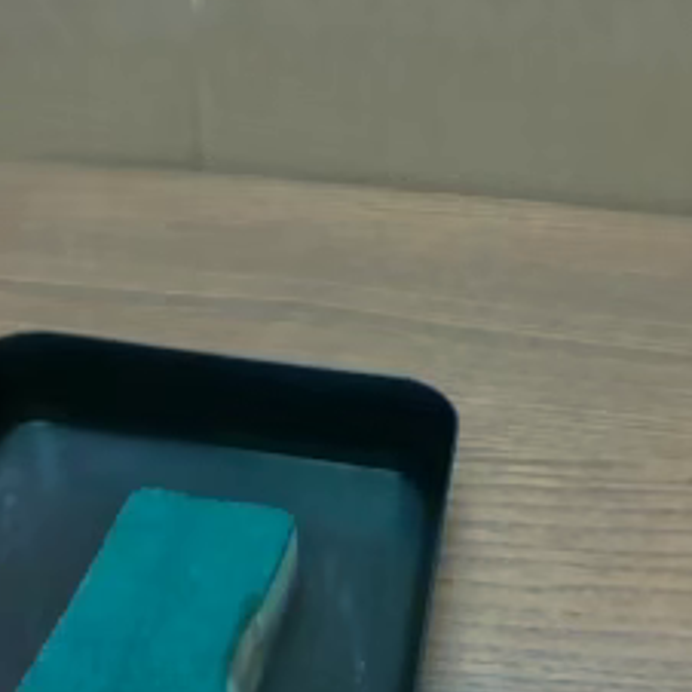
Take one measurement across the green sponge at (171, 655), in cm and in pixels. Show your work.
True size ≈ 5.8 cm
Opposite edges: (61, 617), (255, 685)
Size in pixels = √((255 - 61)² + (685 - 617)²) = 206 px
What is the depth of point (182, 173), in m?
0.633
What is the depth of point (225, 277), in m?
0.518
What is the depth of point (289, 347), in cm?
46.2
